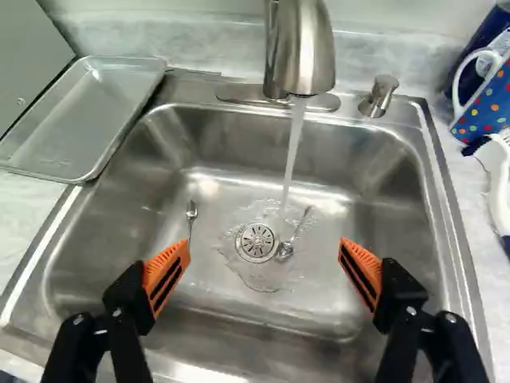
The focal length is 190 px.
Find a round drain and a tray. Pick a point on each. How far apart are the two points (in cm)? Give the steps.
Round drain: pixel (256, 237), depth ≈ 49.5 cm
Tray: pixel (66, 139), depth ≈ 35.5 cm
Gap in the image plane ≈ 41.5 cm
Depth gap = 49.5 - 35.5 = 14.0 cm
Straight-line distance = √(gap in the image plane² + depth gap²) = √(41.5² + 14.0²) = 43.8 cm
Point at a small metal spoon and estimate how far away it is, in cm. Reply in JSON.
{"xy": [285, 247], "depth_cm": 48.0}
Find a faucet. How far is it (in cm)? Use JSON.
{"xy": [300, 47], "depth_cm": 14.5}
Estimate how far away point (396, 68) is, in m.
0.374
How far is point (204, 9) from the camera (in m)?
0.369
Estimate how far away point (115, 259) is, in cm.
35.4
